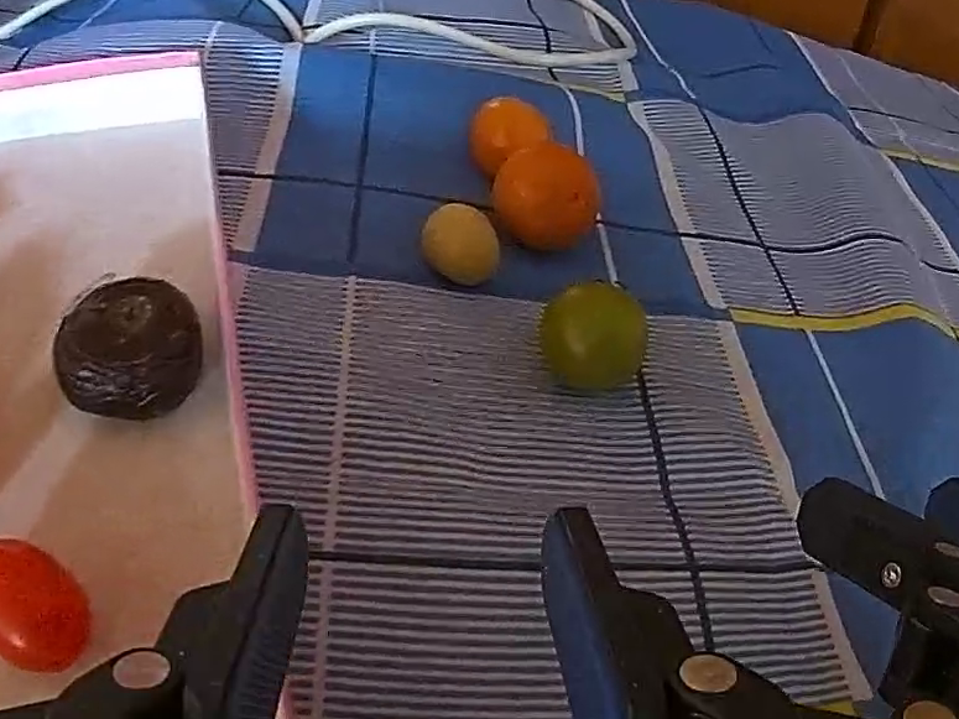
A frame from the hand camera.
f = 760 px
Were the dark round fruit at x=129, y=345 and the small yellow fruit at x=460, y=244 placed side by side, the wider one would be the dark round fruit.
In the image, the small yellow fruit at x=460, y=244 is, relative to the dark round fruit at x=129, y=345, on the right.
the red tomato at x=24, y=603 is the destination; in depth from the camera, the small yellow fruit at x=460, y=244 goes closer
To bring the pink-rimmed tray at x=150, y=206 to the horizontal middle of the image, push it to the right.
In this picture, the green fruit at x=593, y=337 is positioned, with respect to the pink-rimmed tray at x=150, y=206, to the right.
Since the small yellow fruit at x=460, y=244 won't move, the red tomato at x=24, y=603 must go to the right in the image to meet it.
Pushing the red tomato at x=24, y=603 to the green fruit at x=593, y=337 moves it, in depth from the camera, farther
